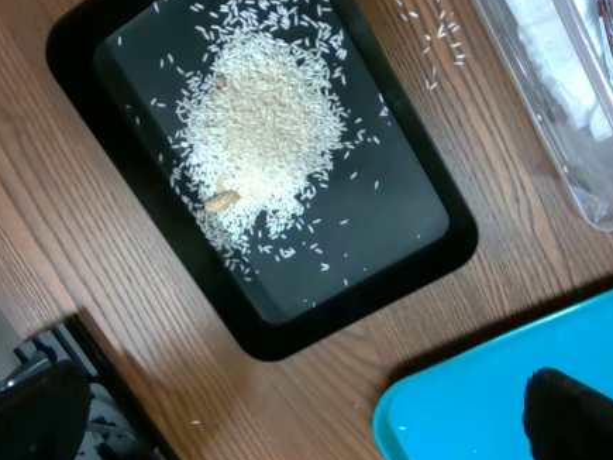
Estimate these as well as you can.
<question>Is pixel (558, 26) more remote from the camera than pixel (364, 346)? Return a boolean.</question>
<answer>false</answer>
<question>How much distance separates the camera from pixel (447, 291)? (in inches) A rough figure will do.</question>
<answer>14 inches</answer>
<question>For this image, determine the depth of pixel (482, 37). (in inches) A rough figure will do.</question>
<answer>12 inches</answer>
